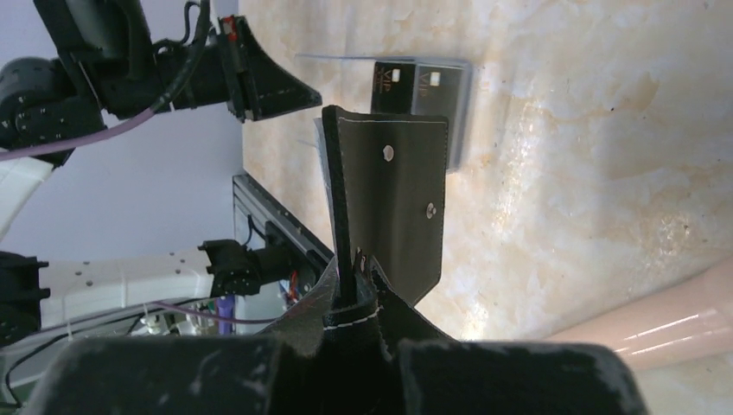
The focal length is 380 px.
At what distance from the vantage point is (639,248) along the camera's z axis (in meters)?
0.23

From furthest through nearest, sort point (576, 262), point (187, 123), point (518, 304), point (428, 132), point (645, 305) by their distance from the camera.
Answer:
point (187, 123), point (518, 304), point (576, 262), point (645, 305), point (428, 132)

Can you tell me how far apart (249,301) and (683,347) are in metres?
0.86

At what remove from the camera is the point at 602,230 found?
242mm

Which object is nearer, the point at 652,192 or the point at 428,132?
the point at 428,132

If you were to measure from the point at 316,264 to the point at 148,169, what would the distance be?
0.44m

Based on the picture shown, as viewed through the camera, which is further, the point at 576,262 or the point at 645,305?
the point at 576,262

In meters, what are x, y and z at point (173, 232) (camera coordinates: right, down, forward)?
(-0.439, 0.050, 0.842)

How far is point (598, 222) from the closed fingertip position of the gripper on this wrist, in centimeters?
18.2

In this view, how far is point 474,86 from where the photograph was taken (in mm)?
302

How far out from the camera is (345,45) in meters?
0.43

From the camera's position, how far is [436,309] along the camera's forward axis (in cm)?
38.5

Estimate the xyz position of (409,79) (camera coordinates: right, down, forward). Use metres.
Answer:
(0.039, -0.119, 0.342)

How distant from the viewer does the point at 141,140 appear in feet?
2.40

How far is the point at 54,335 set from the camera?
74.8cm

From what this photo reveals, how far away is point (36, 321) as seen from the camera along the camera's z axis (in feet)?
1.36

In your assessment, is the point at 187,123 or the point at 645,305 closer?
the point at 645,305

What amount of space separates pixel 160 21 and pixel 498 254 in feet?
2.31

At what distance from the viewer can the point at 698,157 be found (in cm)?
19.7

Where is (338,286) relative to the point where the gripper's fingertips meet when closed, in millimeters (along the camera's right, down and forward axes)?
(-4, 1, -42)

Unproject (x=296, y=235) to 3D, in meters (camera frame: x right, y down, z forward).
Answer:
(-0.118, 0.043, 0.631)

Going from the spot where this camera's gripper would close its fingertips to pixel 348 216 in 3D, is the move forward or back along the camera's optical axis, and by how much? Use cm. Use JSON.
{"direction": "back", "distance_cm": 3.6}

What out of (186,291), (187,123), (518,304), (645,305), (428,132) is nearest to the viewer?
(428,132)

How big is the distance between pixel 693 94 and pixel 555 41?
0.09 meters

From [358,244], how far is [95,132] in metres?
0.32

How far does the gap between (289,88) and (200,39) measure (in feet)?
0.32

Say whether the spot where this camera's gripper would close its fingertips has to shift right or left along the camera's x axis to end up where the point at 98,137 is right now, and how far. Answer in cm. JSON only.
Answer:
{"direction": "left", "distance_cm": 23.0}
